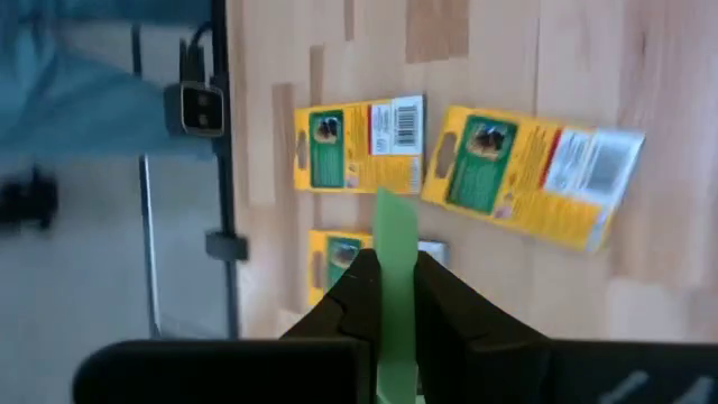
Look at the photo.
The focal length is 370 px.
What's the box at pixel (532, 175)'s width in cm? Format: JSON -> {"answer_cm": 7.1}
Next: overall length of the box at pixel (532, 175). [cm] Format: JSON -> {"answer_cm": 11.3}
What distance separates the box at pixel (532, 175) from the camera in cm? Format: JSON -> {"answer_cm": 22.9}
